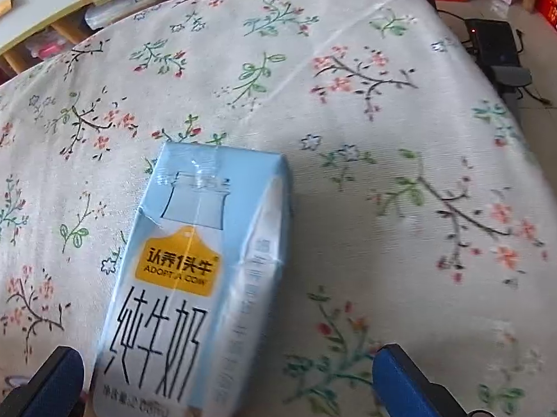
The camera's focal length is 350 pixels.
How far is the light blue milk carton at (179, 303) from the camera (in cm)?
11.7
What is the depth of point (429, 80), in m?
0.142
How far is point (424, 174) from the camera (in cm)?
13.1
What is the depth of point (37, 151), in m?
0.203
